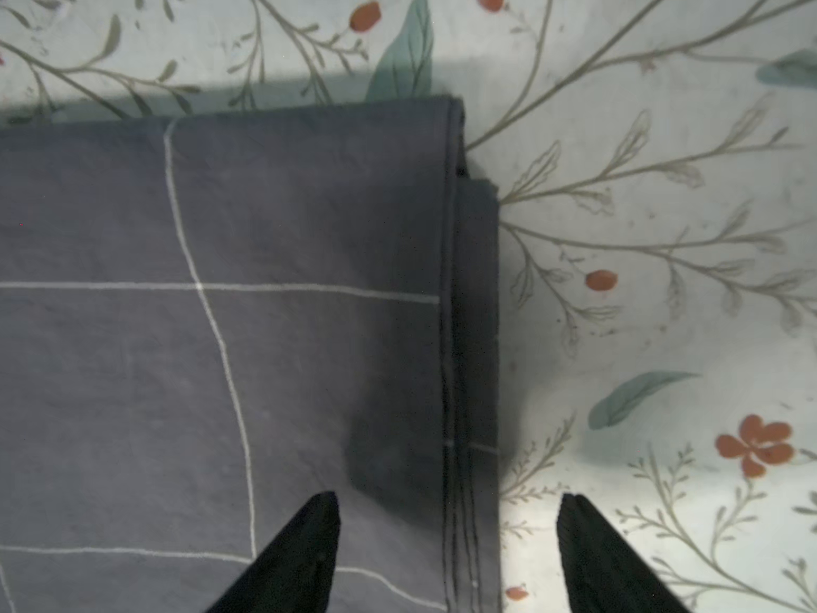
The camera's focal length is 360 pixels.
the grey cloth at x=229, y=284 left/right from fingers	5.9 cm to the left.
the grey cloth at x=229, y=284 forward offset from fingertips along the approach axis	2.1 cm.
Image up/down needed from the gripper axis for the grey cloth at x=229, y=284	Up.
